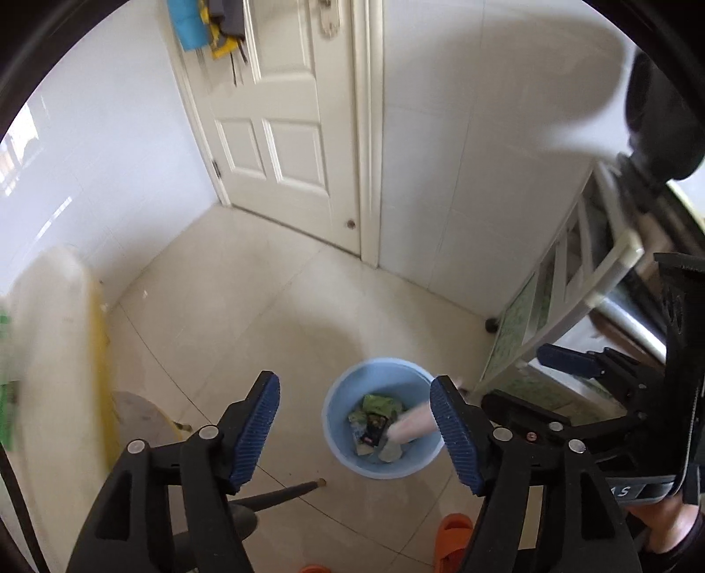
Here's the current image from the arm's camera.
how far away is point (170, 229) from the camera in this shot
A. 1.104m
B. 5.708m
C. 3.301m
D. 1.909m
A
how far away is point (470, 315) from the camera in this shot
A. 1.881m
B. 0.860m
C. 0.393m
B
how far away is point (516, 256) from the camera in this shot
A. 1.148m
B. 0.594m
B
